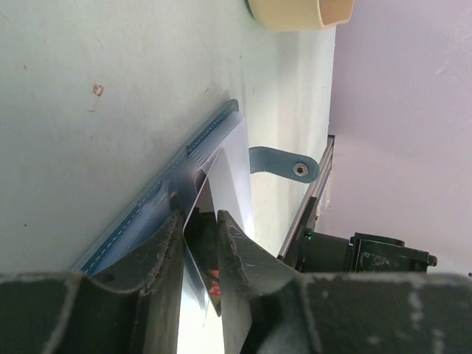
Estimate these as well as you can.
Tell me how much farther the gripper must advance to line up with the smooth beige oval tray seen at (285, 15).
=> 10.5 centimeters
Side offset from my fingertips to the smooth beige oval tray?
=> right: 4.9 centimeters
